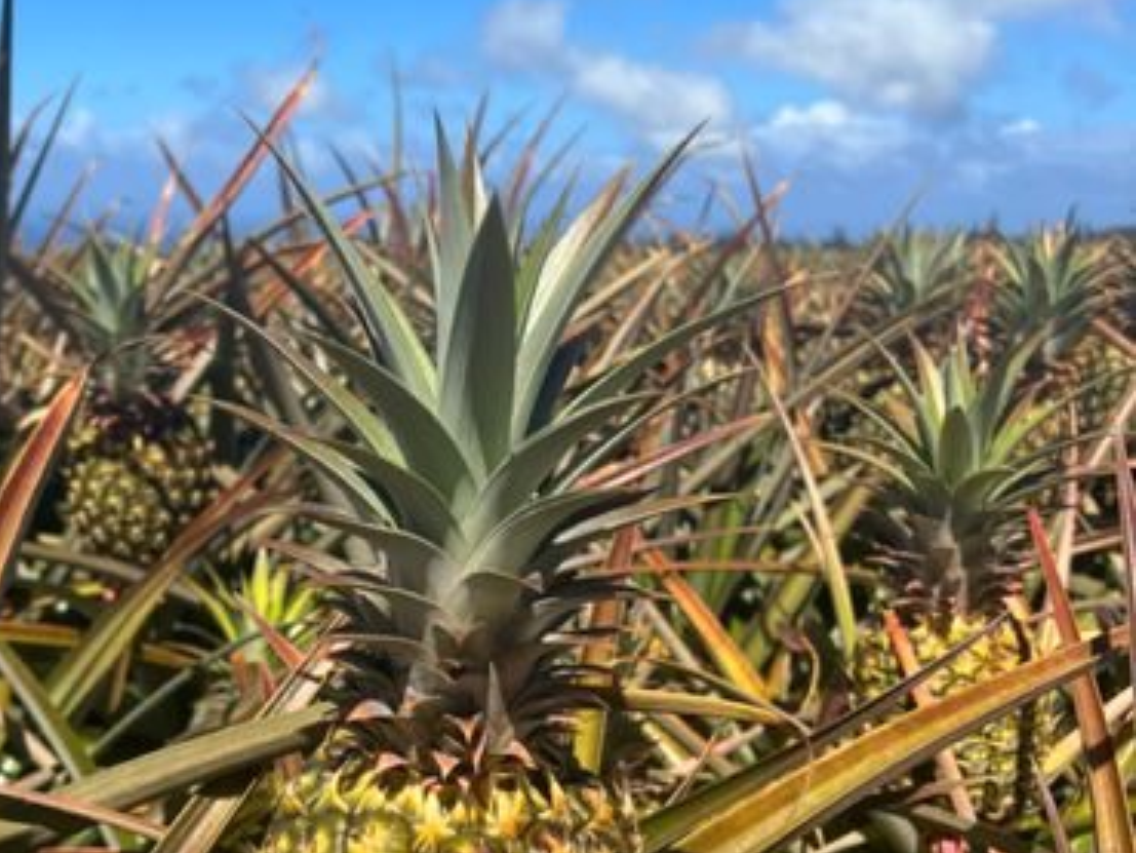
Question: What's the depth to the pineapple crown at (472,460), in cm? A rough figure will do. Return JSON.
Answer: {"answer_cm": 55}

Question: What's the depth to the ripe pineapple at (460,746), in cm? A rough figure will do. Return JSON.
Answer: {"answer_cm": 55}

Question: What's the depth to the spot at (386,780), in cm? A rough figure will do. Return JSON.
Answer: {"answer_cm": 55}

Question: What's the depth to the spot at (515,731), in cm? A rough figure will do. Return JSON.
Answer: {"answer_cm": 56}

